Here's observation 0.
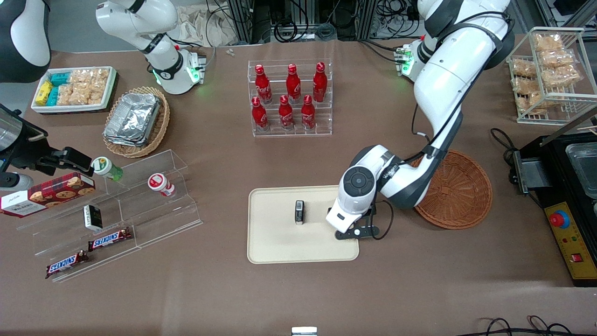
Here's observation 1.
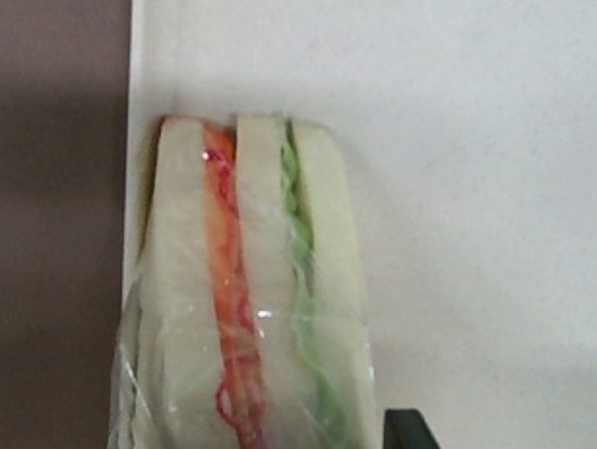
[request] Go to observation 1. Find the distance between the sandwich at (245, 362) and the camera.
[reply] 15.7 cm.
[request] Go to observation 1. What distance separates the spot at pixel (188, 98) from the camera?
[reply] 20.8 cm.
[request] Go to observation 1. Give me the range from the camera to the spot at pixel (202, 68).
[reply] 20.7 cm.
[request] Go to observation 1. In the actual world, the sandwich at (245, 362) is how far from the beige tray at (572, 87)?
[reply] 11.9 cm.
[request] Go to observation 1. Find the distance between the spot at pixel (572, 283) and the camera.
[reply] 21.8 cm.
